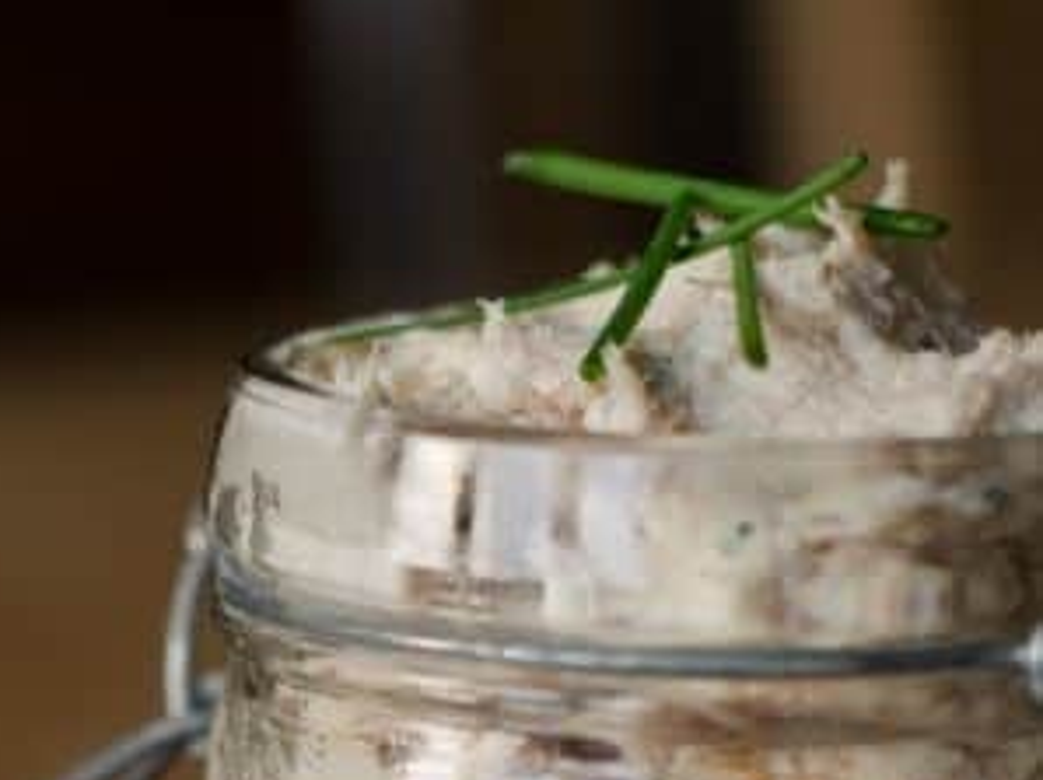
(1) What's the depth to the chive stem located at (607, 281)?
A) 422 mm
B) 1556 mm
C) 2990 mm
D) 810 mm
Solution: A
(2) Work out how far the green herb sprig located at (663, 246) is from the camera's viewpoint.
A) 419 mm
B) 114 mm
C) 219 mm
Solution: A
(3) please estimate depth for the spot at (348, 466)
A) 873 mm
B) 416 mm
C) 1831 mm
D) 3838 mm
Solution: B
